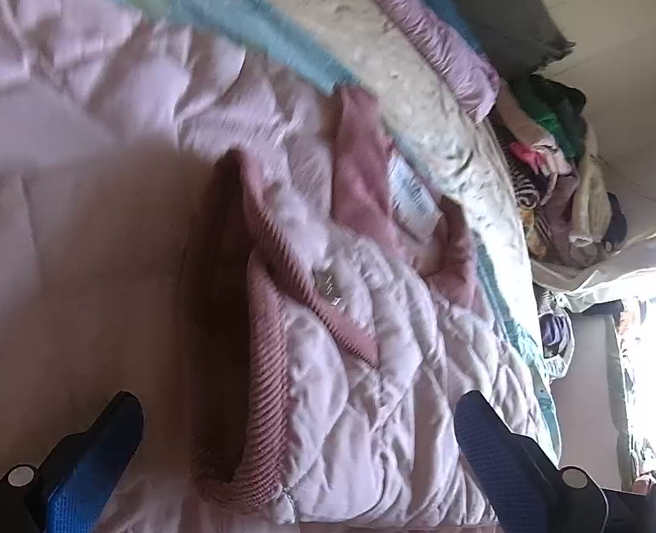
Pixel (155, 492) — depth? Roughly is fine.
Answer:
10 cm
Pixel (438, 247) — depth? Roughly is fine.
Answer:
36 cm
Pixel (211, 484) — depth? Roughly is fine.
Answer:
10 cm
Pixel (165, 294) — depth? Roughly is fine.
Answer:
12 cm
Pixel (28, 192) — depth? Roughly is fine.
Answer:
9 cm
